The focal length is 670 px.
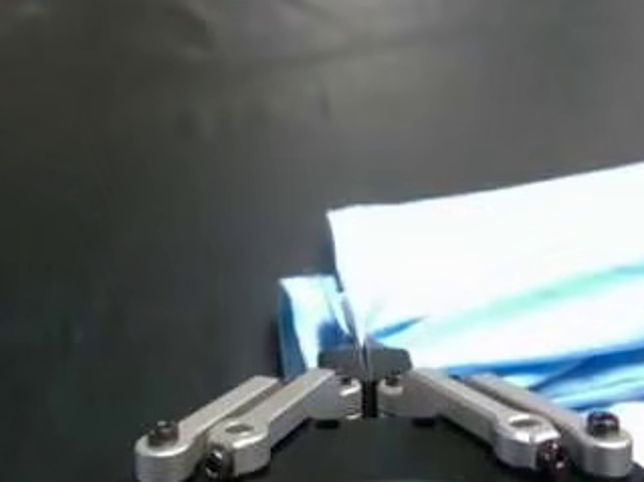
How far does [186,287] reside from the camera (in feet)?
0.987

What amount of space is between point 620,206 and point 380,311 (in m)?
0.112

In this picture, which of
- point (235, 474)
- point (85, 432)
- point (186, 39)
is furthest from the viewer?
point (186, 39)

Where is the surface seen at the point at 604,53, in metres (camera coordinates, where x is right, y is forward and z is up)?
(0.170, 0.387, 0.112)

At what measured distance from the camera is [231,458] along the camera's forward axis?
0.155 metres

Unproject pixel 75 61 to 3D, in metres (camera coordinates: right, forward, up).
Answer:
(-0.168, 0.448, 0.123)

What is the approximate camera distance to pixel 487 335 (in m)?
0.257

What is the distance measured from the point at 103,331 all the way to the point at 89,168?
0.116 meters

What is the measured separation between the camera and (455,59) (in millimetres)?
400

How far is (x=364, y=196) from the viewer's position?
1.075ft

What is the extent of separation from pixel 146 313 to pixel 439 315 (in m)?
0.127

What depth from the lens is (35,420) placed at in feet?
0.864

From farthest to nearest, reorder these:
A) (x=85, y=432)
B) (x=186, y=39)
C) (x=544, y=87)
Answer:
(x=186, y=39), (x=544, y=87), (x=85, y=432)

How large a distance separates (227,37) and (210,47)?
0.015 metres

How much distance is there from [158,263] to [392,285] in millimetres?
113

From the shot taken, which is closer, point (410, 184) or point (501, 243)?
point (501, 243)

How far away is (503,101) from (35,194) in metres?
0.261

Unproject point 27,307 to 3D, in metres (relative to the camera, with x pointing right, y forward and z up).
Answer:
(-0.133, 0.303, -0.030)

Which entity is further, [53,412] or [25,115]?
[25,115]

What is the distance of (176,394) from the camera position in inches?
10.41

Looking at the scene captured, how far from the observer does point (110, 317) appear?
0.965 feet

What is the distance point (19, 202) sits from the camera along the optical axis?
35.3cm

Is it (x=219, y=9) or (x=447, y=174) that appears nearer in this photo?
(x=447, y=174)
